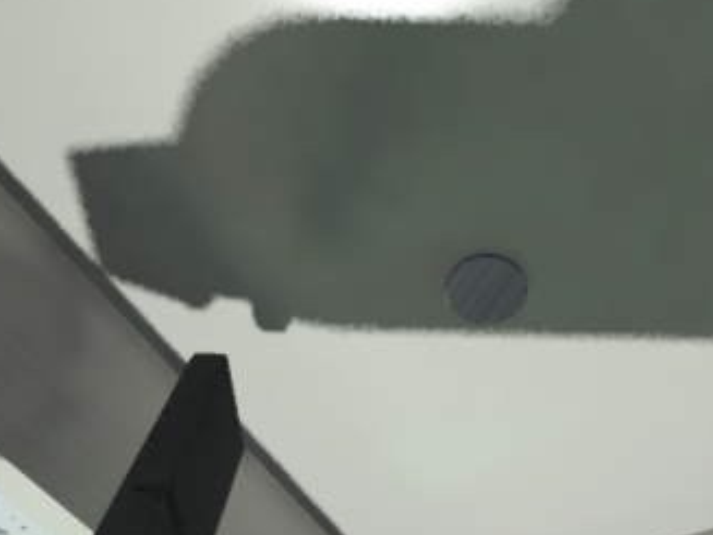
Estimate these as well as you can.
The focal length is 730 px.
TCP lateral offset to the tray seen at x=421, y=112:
1.6 cm left.
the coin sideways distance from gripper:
0.2 cm left.
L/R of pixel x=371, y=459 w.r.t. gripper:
Left.
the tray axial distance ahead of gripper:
3.3 cm.
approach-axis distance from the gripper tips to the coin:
3.1 cm.
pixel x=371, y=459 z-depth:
19.5 cm.
